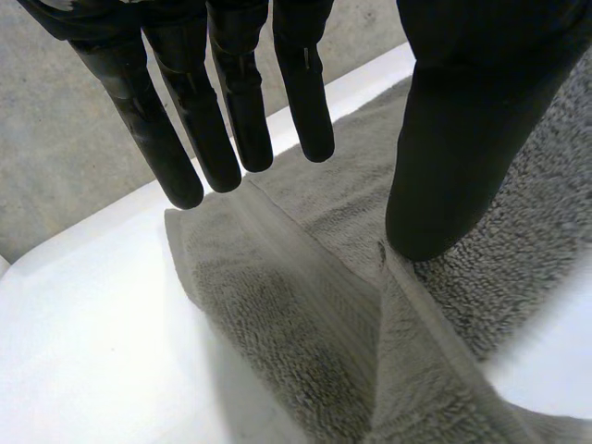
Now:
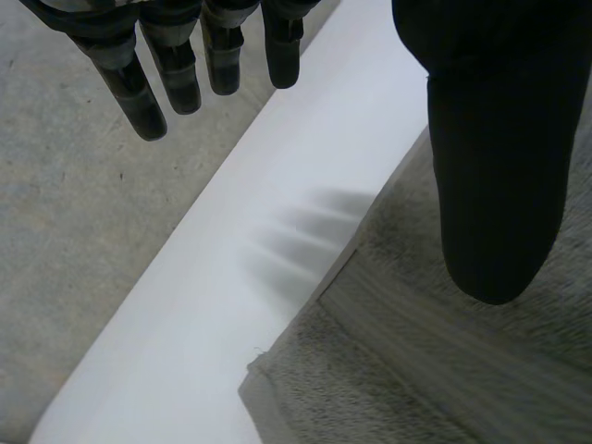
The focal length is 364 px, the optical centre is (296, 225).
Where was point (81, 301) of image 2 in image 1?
[96, 181]
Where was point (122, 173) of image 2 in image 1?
[167, 103]
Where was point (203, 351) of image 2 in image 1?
[165, 230]
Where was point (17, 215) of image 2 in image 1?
[81, 99]
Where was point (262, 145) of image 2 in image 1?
[274, 128]
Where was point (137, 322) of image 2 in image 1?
[129, 209]
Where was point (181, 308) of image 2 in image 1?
[164, 207]
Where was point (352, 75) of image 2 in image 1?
[352, 105]
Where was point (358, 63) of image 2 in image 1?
[361, 98]
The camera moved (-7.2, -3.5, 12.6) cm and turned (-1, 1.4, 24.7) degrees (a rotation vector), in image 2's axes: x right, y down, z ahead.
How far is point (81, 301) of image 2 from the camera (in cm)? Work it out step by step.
Same point in image 1: (96, 181)
Lens distortion: small
Without the rotation = (96, 181) rotated by (1, -1.4, -24.7) degrees = (83, 265)
Shift in y = 265 - 301 = -36 px
Pixels from centre = 265 - 225 = 40 px
Depth = (focal length * move down - pixels from centre * move ahead) / shift = (364 * (-3.5) - 40 * 12.6) / (-36) = (-1274 - 504) / (-36) = -1778 / (-36) = 49.4 cm
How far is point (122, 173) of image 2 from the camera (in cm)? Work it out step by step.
Same point in image 1: (167, 103)
Lens distortion: small
Without the rotation = (167, 103) rotated by (1, -1.4, -24.7) degrees = (115, 163)
Shift in y = 163 - 173 = -10 px
Pixels from centre = 163 - 225 = -62 px
Depth = (focal length * move down - pixels from centre * move ahead) / shift = (364 * (-3.5) - (-62) * 12.6) / (-10) = (-1274 - (-781.2)) / (-10) = -492.8 / (-10) = 49.3 cm
